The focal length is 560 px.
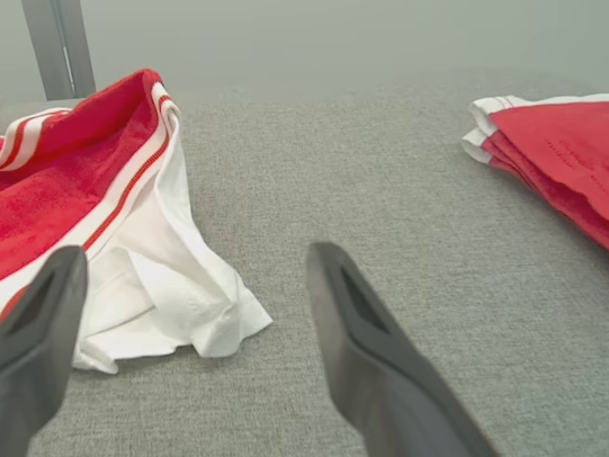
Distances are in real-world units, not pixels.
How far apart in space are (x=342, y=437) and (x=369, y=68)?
2.119ft

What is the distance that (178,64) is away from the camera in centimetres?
73.7

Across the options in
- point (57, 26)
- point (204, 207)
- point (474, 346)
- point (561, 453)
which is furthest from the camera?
point (57, 26)

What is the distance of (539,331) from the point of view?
9.70 inches

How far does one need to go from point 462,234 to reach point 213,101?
219 mm

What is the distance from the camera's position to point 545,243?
0.952ft

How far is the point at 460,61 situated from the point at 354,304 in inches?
29.86

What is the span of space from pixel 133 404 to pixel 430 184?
203 millimetres

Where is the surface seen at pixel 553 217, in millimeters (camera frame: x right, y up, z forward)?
(120, 5, 307)

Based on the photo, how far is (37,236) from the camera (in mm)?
247

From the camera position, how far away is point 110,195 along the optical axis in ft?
0.847

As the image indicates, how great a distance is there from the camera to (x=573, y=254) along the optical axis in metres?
0.285

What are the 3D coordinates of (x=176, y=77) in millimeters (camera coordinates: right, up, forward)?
(-173, 208, 744)

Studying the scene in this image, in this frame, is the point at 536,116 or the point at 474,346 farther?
the point at 536,116

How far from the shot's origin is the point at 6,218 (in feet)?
0.812

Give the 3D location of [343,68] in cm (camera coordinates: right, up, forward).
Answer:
(5.1, 21.6, 77.4)

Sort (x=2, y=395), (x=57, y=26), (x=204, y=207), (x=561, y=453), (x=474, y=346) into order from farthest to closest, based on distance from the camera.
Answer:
(x=57, y=26), (x=204, y=207), (x=474, y=346), (x=561, y=453), (x=2, y=395)

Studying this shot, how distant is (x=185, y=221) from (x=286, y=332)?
62mm

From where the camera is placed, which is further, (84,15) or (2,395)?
(84,15)

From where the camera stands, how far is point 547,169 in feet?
0.993

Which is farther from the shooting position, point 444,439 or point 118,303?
point 118,303

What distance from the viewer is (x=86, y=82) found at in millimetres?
727
